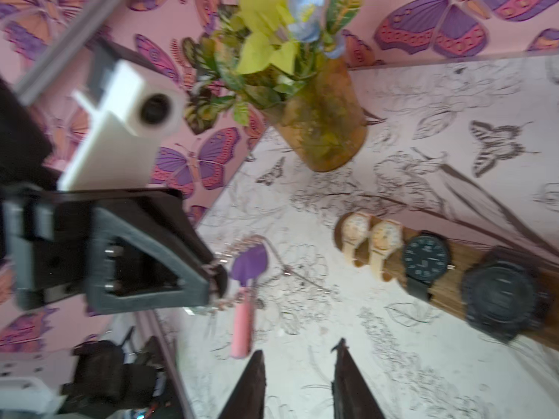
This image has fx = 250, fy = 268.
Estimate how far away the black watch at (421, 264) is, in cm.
22.6
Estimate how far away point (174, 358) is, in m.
0.487
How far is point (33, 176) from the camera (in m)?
0.179
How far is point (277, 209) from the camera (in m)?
0.524
